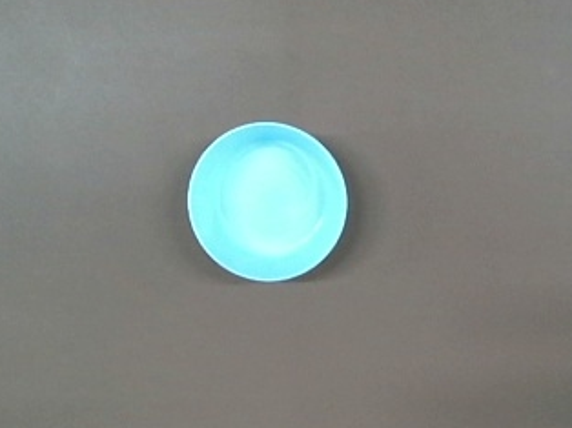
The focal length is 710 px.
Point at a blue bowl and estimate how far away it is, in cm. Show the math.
Position in the image: (266, 190)
Endpoints: (188, 202), (347, 202)
Size in pixels = 347 - 188 = 159 px
True size ~ 12.3 cm
Depth = focal length * true size / size in pixels = 710 * 12.3 / 159 = 54.9 cm
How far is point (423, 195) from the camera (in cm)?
56.9
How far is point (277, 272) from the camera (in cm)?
55.2
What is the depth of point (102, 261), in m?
0.578
